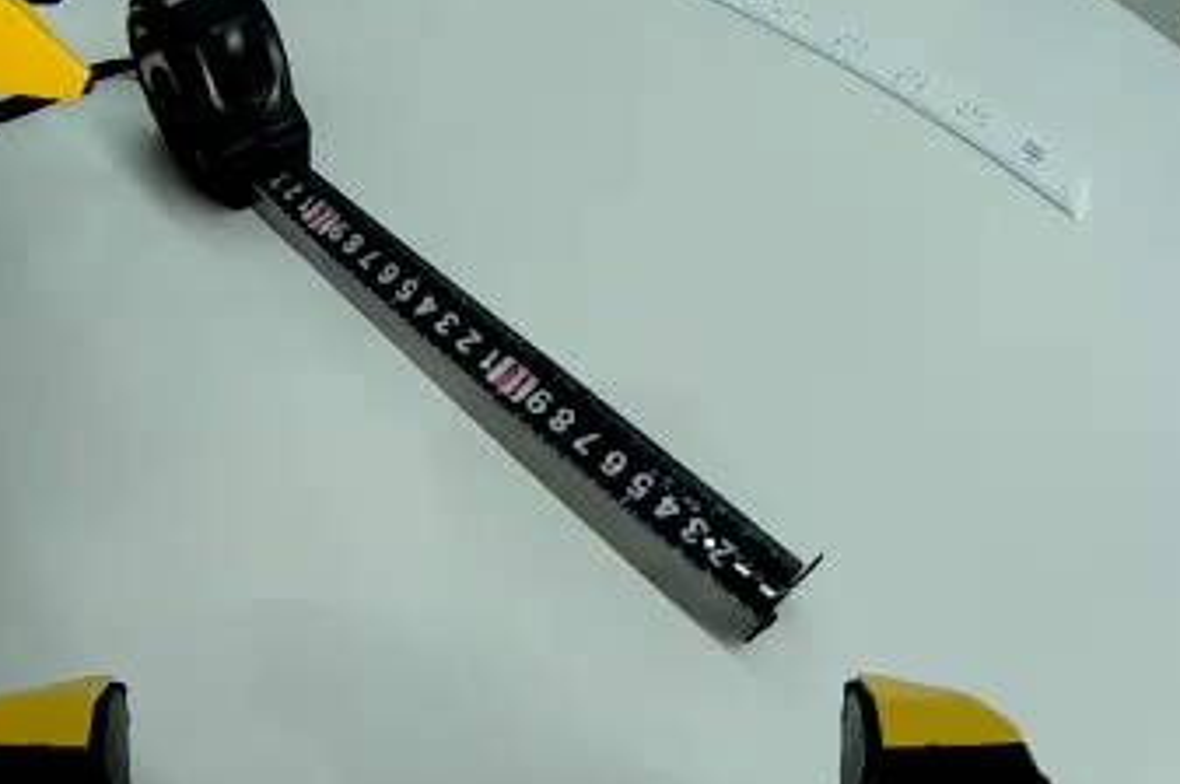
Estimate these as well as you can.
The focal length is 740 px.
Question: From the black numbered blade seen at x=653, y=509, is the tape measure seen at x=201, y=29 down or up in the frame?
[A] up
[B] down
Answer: A

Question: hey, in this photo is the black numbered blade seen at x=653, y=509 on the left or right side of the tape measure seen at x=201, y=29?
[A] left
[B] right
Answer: B

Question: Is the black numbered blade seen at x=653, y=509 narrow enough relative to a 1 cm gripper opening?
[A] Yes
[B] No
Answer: B

